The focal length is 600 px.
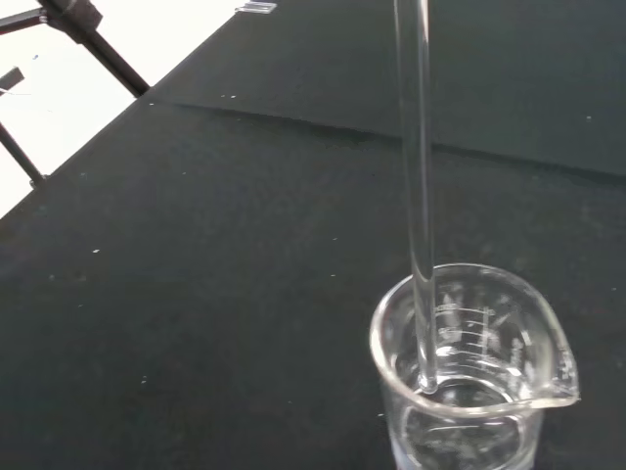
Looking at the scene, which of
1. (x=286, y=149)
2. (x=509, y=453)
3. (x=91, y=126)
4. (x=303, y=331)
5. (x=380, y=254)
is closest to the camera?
(x=509, y=453)

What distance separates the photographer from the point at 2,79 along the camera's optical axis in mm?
2260

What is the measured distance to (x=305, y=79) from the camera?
21.43 inches

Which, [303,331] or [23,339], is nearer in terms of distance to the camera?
[303,331]

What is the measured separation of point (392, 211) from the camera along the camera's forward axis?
16.07 inches

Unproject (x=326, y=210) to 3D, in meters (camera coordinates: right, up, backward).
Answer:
(0.007, 0.018, -0.420)

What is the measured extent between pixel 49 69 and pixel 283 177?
2121 millimetres

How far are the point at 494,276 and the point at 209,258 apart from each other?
0.729ft

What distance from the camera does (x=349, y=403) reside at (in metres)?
0.314

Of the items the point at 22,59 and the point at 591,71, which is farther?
the point at 22,59

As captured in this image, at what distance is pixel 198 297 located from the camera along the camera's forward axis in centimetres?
38.4

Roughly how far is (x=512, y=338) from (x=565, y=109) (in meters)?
0.267

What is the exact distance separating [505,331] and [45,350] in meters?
0.279

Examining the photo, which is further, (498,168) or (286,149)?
(286,149)

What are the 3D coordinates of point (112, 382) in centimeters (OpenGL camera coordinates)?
(-11.8, -8.5, -35.0)

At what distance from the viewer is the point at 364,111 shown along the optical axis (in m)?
0.496

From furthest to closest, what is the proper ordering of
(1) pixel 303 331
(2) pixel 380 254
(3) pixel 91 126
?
(3) pixel 91 126
(2) pixel 380 254
(1) pixel 303 331

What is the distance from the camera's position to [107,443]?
323mm

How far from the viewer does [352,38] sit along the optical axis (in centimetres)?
58.3

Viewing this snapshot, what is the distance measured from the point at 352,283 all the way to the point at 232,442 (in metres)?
0.118

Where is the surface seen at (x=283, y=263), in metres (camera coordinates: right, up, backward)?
(-0.021, -0.018, -0.391)

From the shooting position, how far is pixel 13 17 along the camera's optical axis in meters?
0.557

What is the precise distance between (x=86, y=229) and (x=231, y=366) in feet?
0.596
